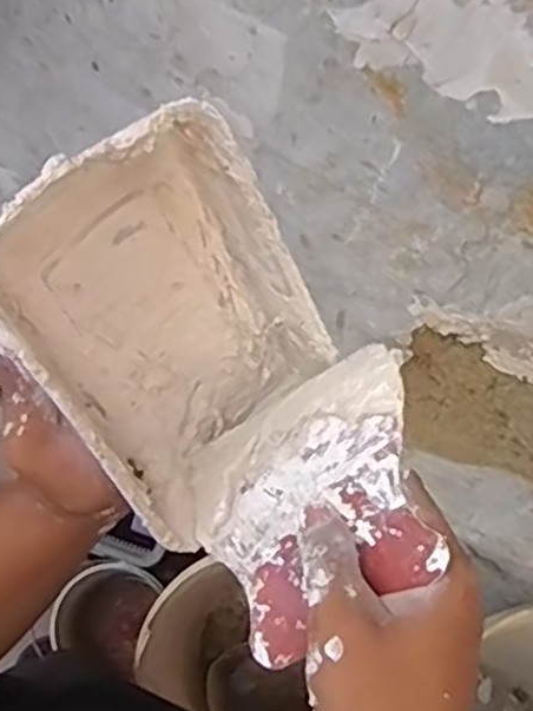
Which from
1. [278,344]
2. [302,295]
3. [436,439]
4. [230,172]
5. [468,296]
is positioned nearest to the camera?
[230,172]

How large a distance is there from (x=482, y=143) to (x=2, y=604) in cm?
32.0

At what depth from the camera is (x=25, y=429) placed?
31.9cm

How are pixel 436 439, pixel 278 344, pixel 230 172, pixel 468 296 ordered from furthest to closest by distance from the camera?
1. pixel 436 439
2. pixel 468 296
3. pixel 278 344
4. pixel 230 172

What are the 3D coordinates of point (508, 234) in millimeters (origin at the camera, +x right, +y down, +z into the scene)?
(130, -64, 445)

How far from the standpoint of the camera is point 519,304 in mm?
493

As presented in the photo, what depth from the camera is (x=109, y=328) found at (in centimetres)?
33.9

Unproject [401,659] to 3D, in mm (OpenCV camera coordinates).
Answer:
(49, 111, 289)

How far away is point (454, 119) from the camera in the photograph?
395 millimetres

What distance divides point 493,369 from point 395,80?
26.4 cm

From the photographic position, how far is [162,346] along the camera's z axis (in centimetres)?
35.7

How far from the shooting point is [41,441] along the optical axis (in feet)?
1.06

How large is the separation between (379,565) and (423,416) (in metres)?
0.41

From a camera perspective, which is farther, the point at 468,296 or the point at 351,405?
the point at 468,296

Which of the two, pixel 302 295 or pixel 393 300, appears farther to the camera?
pixel 393 300

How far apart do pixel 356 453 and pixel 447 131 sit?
0.17 metres

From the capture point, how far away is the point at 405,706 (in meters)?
0.29

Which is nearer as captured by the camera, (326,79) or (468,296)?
(326,79)

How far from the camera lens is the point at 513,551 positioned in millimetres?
869

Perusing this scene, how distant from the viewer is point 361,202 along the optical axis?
1.596ft

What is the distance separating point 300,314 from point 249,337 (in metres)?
0.04

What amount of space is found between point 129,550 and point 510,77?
943 millimetres

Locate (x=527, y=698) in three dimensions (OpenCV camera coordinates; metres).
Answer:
(0.383, 0.504, 1.167)
